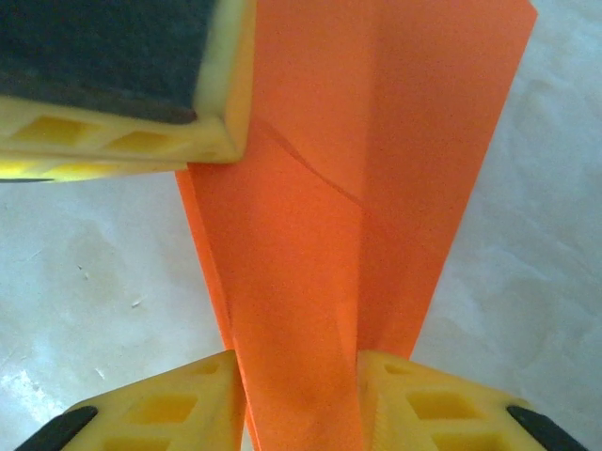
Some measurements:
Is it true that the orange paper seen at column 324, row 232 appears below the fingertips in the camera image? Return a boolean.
False.
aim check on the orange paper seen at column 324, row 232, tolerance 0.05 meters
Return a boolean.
true
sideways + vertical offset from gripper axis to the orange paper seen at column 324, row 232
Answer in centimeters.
0.6 centimeters right and 2.5 centimeters up.
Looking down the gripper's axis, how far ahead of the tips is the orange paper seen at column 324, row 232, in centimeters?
Approximately 2.8 centimeters.
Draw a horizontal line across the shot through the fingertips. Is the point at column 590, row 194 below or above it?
Above.
